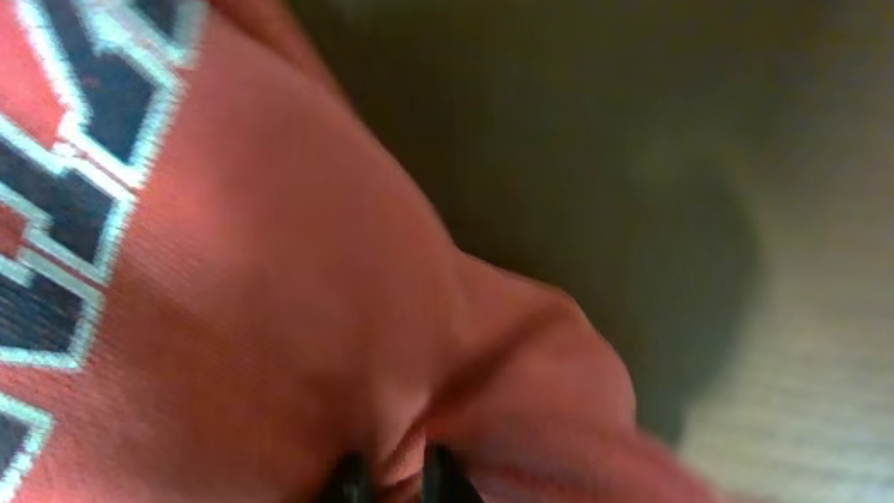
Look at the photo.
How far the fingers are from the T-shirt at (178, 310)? 4.7 centimetres.
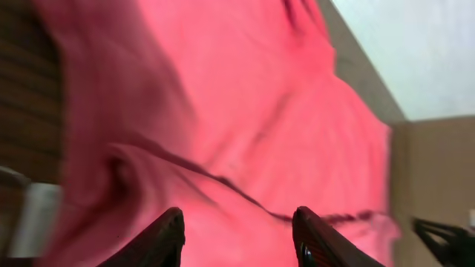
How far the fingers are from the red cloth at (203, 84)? 12.3 centimetres.
